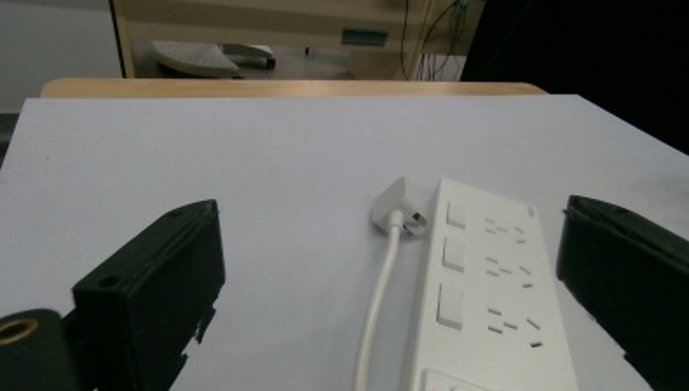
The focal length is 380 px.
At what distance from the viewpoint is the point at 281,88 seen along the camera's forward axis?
1.669 ft

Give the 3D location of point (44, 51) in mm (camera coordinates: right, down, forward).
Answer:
(-927, -445, 1173)

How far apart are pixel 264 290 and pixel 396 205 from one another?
0.108 meters

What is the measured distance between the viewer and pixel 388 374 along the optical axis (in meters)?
0.205

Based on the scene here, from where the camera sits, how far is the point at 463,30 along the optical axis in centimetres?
173.3

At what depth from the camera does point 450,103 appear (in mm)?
534

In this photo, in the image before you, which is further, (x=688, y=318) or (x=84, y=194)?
(x=84, y=194)

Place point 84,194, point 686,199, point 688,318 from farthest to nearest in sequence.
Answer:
point 686,199 > point 84,194 > point 688,318

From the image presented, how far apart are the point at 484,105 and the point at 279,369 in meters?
0.485

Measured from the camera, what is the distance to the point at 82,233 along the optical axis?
0.793 feet

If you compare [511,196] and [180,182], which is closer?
[180,182]

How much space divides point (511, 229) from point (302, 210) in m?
0.161

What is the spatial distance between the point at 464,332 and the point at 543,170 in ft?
0.957

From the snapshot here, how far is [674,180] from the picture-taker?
1.539 ft

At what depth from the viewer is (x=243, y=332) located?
20.8 cm

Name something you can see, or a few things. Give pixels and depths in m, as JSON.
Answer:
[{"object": "power strip", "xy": [482, 288], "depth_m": 0.233}]

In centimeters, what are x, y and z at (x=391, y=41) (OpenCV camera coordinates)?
(20.8, -67.9, 165.4)

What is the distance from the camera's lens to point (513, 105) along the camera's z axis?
1.898 feet
